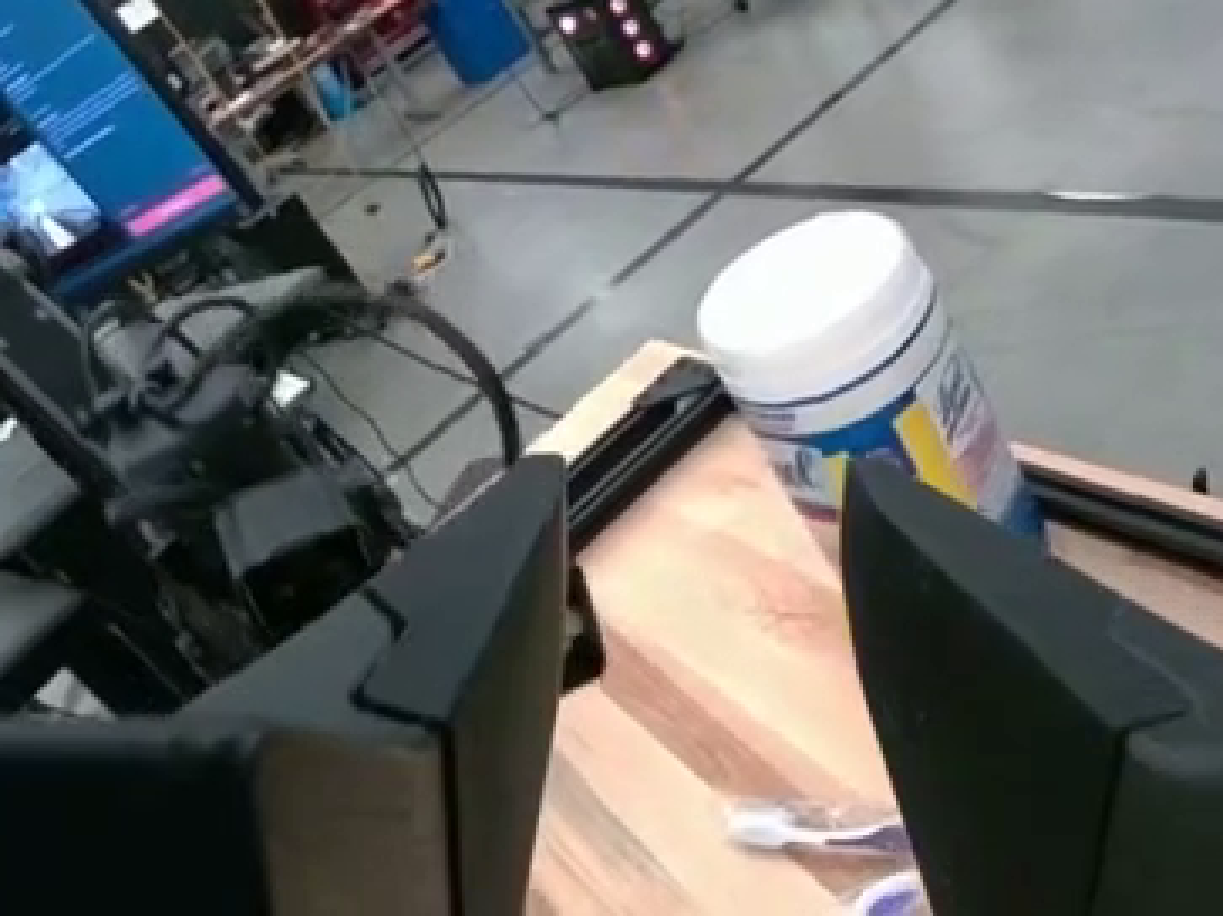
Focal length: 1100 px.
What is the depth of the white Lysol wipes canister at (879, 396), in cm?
50.5
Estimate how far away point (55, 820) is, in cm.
3.5
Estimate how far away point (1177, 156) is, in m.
2.482
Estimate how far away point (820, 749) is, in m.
0.550
